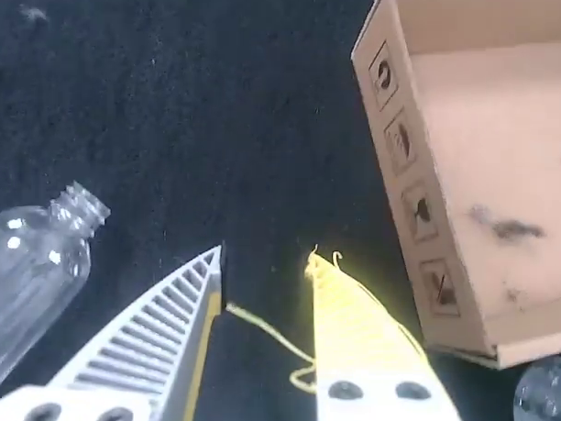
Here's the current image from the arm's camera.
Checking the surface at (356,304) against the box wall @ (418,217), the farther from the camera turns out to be the box wall @ (418,217).
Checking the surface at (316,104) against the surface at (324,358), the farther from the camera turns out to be the surface at (316,104).
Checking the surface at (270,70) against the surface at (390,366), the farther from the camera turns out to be the surface at (270,70).
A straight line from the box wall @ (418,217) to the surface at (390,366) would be 10.6 cm long.
